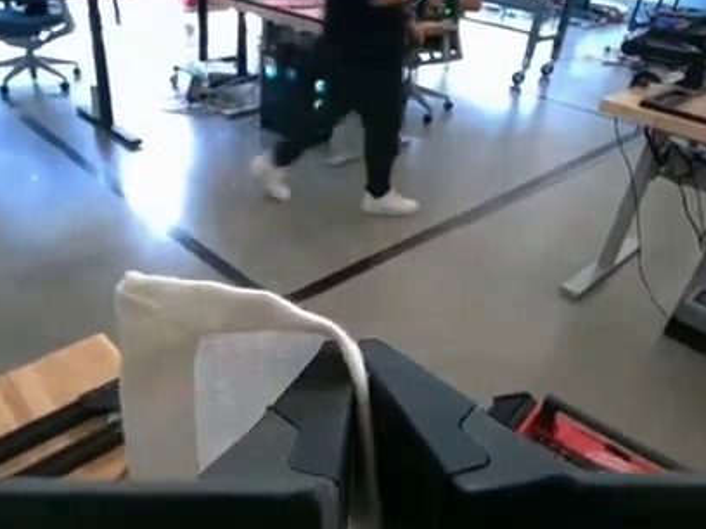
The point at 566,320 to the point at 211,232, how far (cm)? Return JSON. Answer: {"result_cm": 163}
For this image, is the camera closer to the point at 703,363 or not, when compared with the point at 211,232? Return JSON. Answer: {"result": true}
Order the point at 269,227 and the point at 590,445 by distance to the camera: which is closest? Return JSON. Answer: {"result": "point at 590,445"}
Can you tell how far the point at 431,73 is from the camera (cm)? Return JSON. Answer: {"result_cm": 518}
